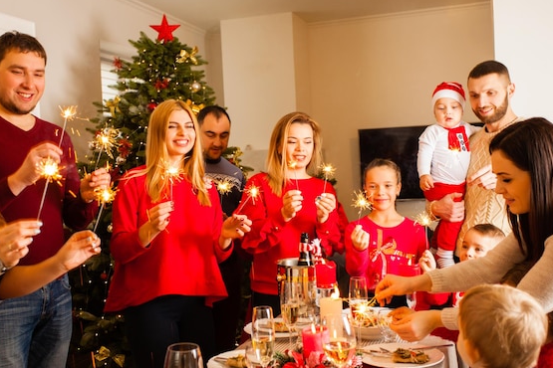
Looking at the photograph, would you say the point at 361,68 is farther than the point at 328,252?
Yes

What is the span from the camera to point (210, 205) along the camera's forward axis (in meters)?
2.74

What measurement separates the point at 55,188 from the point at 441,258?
2.25m

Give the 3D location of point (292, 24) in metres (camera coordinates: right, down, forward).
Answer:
(0.19, -1.91, 6.74)

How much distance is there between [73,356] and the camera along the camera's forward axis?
4382mm

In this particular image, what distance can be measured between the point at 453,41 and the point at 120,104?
430 cm

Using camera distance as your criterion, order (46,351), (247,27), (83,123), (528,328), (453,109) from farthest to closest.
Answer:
(247,27)
(83,123)
(453,109)
(46,351)
(528,328)

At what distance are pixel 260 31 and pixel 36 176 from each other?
511 centimetres

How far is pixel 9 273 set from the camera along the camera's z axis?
6.00 ft

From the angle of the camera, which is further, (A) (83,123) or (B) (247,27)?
(B) (247,27)

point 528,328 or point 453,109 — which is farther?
point 453,109

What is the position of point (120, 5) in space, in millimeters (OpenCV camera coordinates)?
(-1652, -1888, 5942)

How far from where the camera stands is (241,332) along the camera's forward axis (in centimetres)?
462

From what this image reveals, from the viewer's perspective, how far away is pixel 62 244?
255 cm

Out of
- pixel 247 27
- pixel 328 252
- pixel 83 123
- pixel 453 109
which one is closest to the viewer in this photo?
pixel 328 252

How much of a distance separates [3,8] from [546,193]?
4151mm

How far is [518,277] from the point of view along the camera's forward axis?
80.4 inches

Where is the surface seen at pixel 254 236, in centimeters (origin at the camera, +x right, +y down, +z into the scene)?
(-11, 27, 295)

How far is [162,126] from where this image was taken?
2668 millimetres

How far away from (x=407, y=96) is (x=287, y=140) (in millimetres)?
4317

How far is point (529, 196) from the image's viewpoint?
1850 millimetres

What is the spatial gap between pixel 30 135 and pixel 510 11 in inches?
122

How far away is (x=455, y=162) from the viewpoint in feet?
11.4
